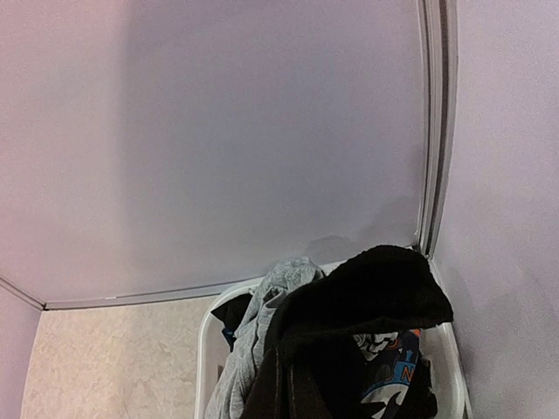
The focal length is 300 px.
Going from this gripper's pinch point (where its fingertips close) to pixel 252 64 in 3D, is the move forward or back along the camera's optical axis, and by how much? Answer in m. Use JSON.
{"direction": "forward", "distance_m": 0.195}

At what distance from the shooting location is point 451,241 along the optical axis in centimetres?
42.7

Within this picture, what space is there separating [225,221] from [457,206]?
35.6 cm

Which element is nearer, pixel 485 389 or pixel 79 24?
pixel 79 24

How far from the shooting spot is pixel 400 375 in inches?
12.64

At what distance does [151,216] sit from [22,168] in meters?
0.249

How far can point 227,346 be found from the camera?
43.8cm

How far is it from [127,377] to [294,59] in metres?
0.692

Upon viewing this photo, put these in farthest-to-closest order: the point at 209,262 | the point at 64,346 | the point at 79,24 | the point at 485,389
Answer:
the point at 64,346 > the point at 209,262 > the point at 485,389 > the point at 79,24

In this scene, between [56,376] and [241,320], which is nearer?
[241,320]

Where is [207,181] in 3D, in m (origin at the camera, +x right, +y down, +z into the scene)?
(-0.103, -0.038, 0.408)

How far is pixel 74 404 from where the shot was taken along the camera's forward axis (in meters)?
0.513

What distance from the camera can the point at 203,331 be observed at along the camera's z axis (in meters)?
0.409

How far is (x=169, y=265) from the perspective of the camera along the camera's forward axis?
572 mm

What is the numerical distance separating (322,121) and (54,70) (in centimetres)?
33.9

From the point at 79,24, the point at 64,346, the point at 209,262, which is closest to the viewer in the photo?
the point at 79,24

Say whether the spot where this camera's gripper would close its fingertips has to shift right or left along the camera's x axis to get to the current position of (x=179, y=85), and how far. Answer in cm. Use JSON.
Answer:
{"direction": "left", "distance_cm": 11.4}

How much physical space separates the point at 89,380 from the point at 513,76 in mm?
933

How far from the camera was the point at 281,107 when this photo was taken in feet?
1.083

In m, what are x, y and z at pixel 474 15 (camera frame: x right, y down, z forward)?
(0.175, -0.175, 0.190)

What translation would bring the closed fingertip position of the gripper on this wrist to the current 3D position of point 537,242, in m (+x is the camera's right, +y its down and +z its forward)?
(0.218, -0.024, 0.095)

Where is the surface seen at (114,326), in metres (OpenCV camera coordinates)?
(-0.420, 0.300, 0.634)

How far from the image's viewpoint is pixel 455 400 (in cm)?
25.1

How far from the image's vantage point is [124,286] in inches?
25.47

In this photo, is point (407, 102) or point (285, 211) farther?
point (285, 211)

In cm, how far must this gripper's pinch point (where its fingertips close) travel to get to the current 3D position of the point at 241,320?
32.6

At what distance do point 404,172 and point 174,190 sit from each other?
0.340m
